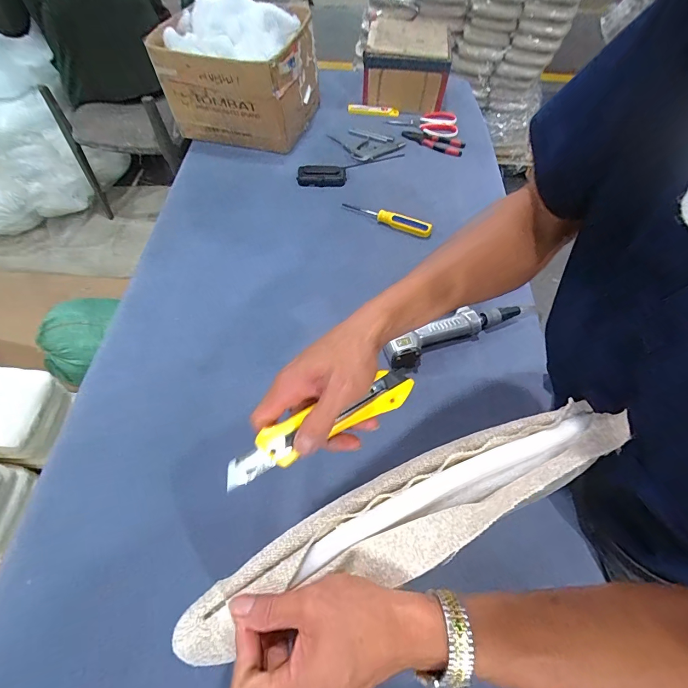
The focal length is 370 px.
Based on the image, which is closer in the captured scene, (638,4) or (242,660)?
(242,660)

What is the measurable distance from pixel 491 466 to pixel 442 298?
0.157m

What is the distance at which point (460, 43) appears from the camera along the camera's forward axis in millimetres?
1485

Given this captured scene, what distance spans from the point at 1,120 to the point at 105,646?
2184 mm

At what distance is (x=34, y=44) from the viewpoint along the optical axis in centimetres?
144.2

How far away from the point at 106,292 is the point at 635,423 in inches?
66.54

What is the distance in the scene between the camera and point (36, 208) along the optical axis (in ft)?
5.359

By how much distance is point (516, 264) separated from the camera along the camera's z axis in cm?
35.0

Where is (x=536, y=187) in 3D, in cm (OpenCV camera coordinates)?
(17.9, -14.5, 33.9)

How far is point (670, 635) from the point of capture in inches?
8.93

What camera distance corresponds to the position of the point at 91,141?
155.0 cm

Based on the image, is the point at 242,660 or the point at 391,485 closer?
the point at 242,660

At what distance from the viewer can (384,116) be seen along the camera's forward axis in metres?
0.949

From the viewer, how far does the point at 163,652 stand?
0.444 meters

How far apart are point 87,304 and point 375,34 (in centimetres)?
106.3

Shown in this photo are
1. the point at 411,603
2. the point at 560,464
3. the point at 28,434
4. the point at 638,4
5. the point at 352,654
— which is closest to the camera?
the point at 352,654

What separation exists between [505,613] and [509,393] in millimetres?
391

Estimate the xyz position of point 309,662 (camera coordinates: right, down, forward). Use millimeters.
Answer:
(-21, 195, 224)

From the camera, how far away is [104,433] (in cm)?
53.1

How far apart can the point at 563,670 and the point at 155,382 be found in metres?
0.565

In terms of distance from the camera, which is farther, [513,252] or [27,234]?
[27,234]

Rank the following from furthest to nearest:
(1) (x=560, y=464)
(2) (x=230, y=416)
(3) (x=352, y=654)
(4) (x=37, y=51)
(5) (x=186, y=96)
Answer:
(4) (x=37, y=51)
(5) (x=186, y=96)
(2) (x=230, y=416)
(1) (x=560, y=464)
(3) (x=352, y=654)

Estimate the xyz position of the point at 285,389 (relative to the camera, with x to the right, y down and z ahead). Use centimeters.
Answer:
(-4.7, 3.6, 29.2)
